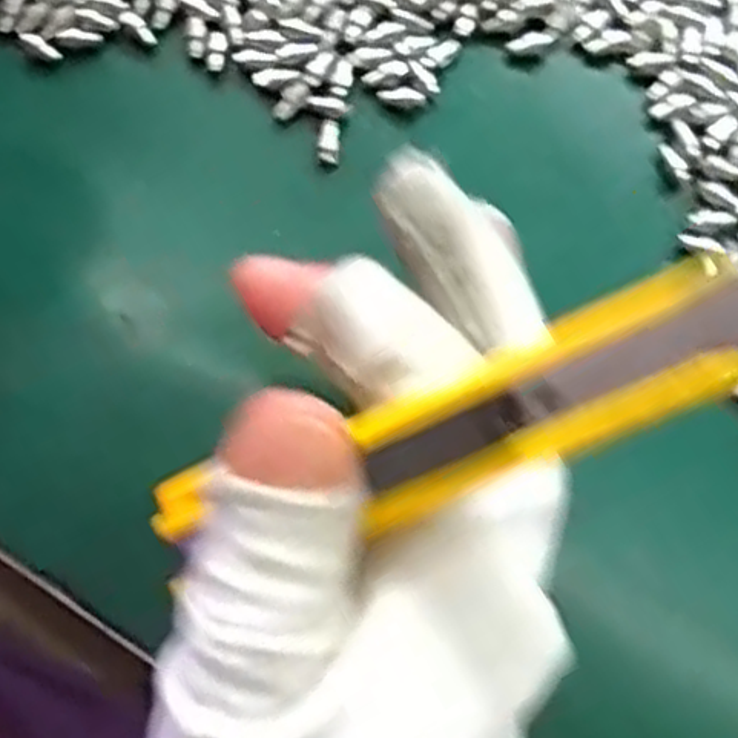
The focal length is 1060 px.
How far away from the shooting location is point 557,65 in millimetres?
258

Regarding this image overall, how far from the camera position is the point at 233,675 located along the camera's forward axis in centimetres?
15.3

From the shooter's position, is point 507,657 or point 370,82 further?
point 370,82

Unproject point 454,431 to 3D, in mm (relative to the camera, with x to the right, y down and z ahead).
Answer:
(12, 9, 152)

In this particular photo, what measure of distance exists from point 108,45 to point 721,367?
18.1 cm

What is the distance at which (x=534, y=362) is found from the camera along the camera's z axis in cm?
14.7

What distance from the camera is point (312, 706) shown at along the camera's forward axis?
15.2 cm

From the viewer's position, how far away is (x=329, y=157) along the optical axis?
24.7 centimetres

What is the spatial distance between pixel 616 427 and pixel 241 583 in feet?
0.188

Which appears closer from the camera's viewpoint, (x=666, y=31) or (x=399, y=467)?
(x=399, y=467)

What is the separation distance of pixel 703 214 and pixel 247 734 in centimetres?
15.9

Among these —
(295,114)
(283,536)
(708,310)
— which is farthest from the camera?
(295,114)

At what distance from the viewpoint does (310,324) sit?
0.178 m

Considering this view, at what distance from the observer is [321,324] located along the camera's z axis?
17.7cm

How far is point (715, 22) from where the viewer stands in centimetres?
25.4

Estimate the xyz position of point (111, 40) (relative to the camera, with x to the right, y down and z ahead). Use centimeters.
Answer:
(-6.3, -8.0, 25.5)

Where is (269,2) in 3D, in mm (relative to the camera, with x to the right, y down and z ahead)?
(-24, -89, 254)

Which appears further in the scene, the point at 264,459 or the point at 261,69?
the point at 261,69

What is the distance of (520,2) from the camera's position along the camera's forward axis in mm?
254

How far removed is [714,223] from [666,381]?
0.123 m

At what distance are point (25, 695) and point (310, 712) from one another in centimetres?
28.7

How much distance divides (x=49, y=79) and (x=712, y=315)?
184mm

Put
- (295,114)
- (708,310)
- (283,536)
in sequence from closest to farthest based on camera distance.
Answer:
(708,310) < (283,536) < (295,114)
